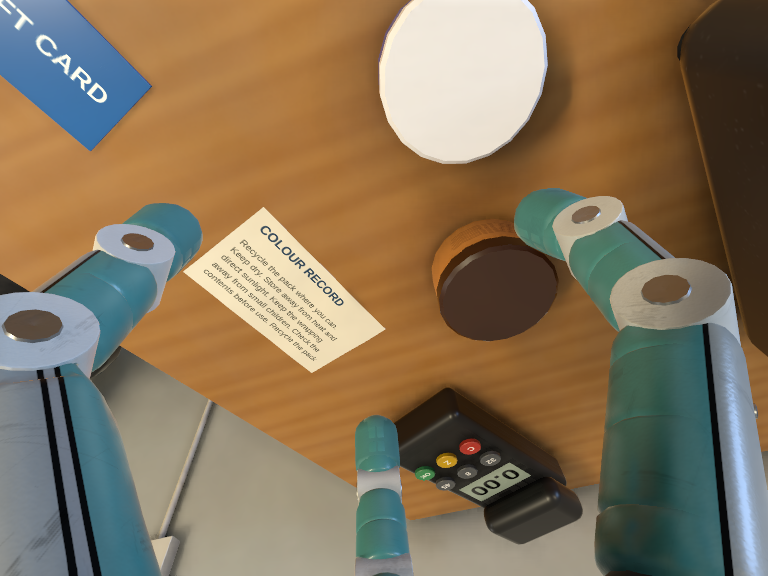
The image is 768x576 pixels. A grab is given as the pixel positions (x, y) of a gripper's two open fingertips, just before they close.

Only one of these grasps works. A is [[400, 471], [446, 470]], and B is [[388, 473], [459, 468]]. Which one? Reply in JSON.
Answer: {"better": "A", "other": "blocked"}

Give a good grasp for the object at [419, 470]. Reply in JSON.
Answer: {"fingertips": [[402, 472], [445, 467]]}

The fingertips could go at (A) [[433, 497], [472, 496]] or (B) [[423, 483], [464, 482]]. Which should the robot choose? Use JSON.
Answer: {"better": "B", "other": "misses"}

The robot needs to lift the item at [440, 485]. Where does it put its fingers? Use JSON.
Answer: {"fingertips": [[421, 483], [468, 479]]}

